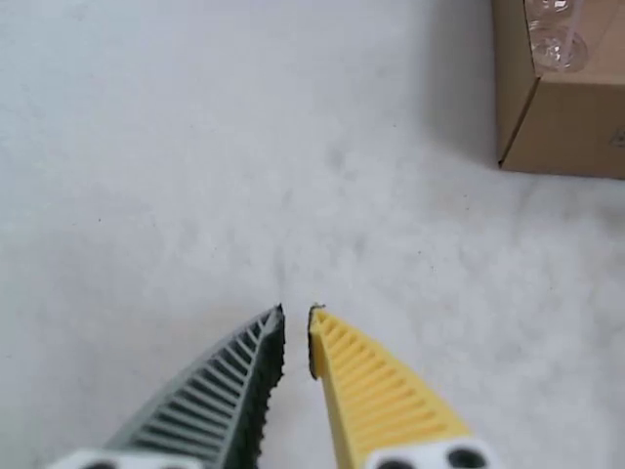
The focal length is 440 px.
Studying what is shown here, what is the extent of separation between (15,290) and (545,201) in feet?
0.78

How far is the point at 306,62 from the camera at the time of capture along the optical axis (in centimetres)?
24.8

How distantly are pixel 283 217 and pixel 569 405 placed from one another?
133mm

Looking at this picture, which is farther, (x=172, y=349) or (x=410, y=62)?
(x=410, y=62)

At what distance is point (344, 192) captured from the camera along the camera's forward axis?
20.5 centimetres

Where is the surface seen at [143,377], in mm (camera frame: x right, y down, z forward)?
(-67, 56, 173)

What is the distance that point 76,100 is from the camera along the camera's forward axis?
0.825 feet

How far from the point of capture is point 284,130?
0.23 metres

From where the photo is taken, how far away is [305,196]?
0.21 meters

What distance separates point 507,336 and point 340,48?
0.18 metres

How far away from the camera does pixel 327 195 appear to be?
8.07 inches

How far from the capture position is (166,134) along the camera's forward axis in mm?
233

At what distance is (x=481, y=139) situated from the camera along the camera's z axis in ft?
0.70

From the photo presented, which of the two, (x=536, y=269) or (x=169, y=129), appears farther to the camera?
(x=169, y=129)

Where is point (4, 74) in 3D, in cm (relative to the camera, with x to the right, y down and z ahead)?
(-18.8, -9.8, 26.6)

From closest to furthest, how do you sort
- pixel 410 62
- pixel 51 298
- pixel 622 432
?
pixel 622 432
pixel 51 298
pixel 410 62

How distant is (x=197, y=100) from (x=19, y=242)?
0.11 metres

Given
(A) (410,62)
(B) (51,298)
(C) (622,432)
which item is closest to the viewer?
(C) (622,432)

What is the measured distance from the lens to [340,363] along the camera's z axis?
107 millimetres

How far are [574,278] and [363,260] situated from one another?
3.30 inches

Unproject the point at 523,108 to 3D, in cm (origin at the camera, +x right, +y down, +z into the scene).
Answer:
(8.4, -5.1, 17.8)

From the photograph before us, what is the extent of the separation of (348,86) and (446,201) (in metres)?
0.09

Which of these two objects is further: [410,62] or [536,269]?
[410,62]
